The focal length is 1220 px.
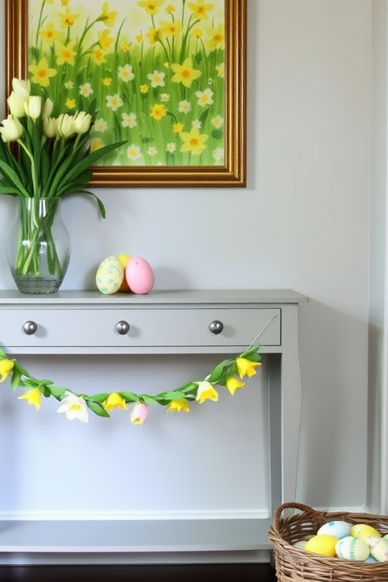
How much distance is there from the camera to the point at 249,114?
12.3 ft

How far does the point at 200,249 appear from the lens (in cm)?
377

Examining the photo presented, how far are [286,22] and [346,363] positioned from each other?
1058 mm

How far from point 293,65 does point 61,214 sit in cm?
84

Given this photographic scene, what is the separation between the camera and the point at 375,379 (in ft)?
12.0

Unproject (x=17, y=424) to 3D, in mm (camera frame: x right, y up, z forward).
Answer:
(-544, -412, 3730)

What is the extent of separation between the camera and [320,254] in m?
3.79

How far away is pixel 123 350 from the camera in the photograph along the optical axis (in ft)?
11.0

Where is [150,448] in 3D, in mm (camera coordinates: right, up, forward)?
(-135, -488, 3761)

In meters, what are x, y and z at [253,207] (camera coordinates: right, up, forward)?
(0.18, 0.26, 3.77)

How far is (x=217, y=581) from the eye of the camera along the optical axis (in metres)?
3.55

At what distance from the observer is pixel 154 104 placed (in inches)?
146

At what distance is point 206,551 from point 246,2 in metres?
1.65

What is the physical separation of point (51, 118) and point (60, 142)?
0.30 ft

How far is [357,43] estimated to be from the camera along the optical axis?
12.4 ft

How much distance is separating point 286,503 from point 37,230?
1079 millimetres

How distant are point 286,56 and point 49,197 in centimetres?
85

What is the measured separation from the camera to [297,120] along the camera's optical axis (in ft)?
12.4
